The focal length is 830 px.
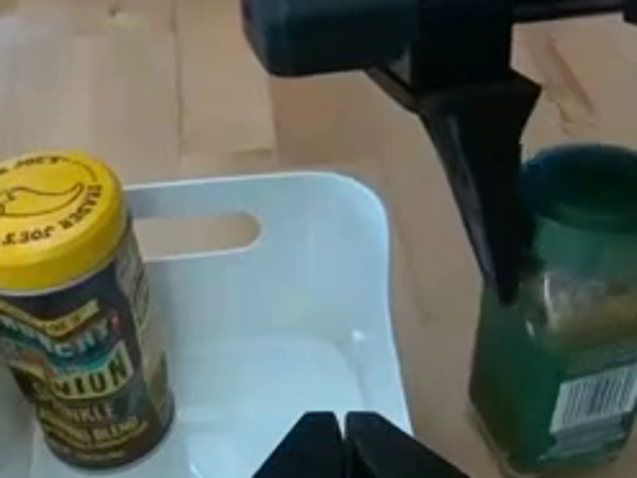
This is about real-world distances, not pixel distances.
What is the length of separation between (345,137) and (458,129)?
209mm

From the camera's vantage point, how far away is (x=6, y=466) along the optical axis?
263mm

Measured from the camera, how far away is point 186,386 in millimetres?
311

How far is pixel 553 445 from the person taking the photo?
10.49 inches

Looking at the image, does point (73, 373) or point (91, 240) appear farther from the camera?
point (73, 373)

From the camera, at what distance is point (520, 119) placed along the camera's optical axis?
20.9cm

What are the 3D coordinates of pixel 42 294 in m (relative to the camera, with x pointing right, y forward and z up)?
(-0.073, 0.213, -0.015)

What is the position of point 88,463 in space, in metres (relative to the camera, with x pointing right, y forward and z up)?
(-0.080, 0.277, -0.078)

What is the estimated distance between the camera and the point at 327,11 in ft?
0.601

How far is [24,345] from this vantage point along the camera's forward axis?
232 millimetres

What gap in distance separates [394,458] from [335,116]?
1.136 feet

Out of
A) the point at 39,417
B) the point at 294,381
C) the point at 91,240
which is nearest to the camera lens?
the point at 91,240

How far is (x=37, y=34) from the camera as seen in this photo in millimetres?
472

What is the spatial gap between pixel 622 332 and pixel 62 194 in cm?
15.8

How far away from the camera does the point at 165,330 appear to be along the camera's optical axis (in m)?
0.315

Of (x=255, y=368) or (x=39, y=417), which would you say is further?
(x=255, y=368)

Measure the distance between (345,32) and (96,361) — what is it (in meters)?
0.120
